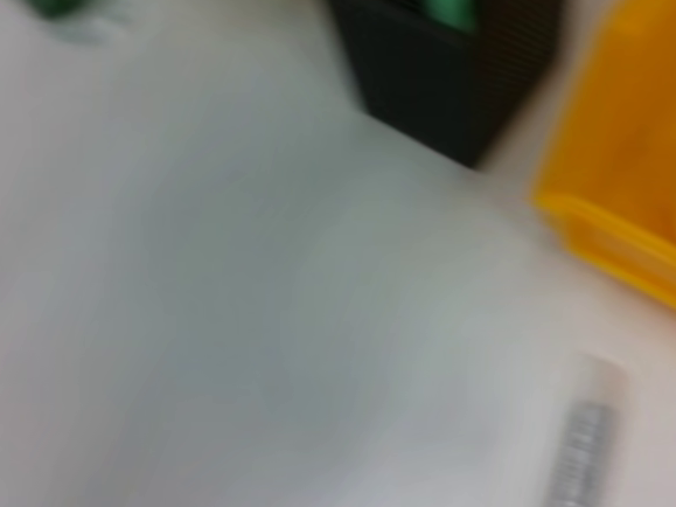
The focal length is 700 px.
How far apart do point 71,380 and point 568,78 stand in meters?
0.284

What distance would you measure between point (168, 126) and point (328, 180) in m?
0.106

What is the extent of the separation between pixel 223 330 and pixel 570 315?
0.524 feet

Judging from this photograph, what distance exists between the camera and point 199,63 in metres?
0.413

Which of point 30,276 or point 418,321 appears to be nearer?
point 418,321

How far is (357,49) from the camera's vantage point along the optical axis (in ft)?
0.997

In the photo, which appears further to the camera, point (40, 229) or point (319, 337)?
point (40, 229)

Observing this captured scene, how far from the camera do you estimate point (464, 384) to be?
30.3cm

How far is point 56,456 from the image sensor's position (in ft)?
1.121

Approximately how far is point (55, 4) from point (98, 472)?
0.244 meters

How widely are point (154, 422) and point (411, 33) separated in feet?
0.688

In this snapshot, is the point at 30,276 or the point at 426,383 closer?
the point at 426,383

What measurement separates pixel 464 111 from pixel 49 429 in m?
0.247

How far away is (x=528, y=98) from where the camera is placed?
1.089ft

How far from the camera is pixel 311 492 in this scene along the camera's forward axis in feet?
0.997

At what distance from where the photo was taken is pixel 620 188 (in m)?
0.306

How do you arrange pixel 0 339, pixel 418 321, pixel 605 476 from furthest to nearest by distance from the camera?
pixel 0 339
pixel 418 321
pixel 605 476

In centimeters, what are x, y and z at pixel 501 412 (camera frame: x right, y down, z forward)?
(6.8, 6.6, 29.5)

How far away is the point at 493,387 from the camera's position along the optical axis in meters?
0.299

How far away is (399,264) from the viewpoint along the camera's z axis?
33.1 centimetres

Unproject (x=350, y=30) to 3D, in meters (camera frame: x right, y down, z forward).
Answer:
(0.005, -0.092, 0.293)

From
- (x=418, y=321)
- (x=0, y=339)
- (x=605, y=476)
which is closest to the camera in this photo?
(x=605, y=476)

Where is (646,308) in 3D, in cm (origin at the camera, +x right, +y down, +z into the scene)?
(12.7, 2.3, 29.4)
